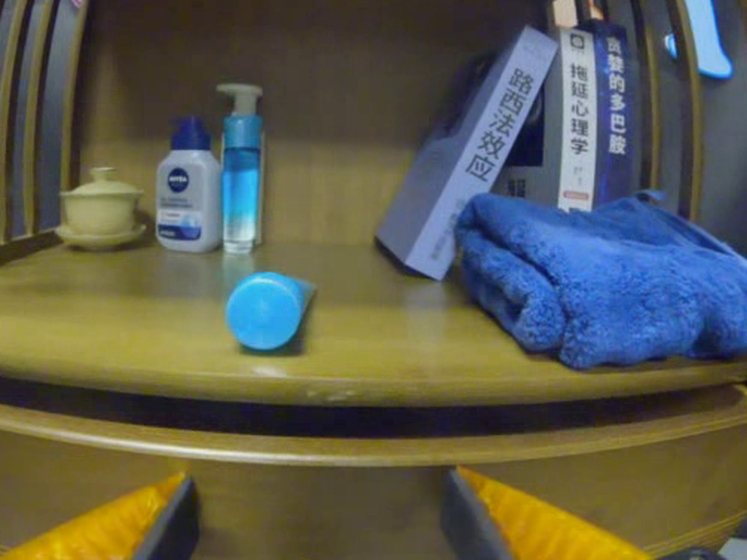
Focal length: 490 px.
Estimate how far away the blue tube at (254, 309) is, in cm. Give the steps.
True span ≈ 3.2 cm
Edge pixels: (228, 302), (302, 323)
Apparent span = √((302 - 228)² + (323 - 302)²) = 77 px
Distance = focal length × true span / apparent span = 490 × 3.2 / 77 = 20.4 cm
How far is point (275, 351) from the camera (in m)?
0.211
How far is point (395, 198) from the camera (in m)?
0.508
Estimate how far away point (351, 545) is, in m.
0.150
